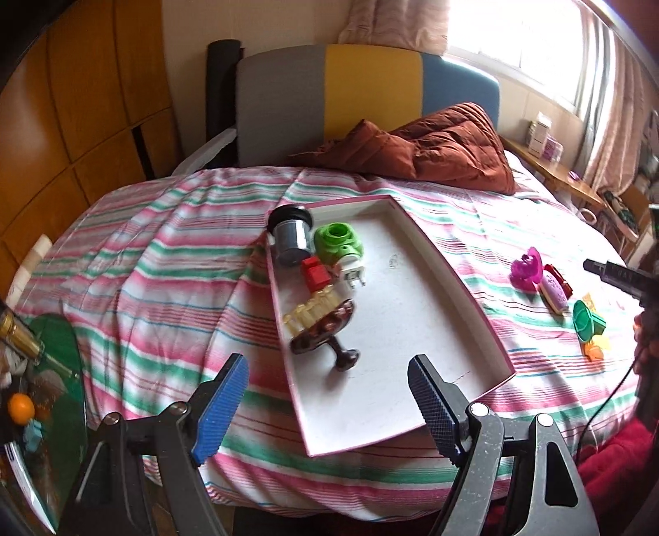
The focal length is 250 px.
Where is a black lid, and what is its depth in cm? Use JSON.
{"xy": [284, 212], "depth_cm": 28.1}
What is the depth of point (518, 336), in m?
0.22
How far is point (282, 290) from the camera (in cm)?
27.1
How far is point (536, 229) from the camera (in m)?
0.39
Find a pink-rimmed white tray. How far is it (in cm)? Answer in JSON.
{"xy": [412, 308], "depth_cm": 25.5}
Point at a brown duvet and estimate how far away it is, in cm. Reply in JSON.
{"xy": [454, 146], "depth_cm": 45.5}
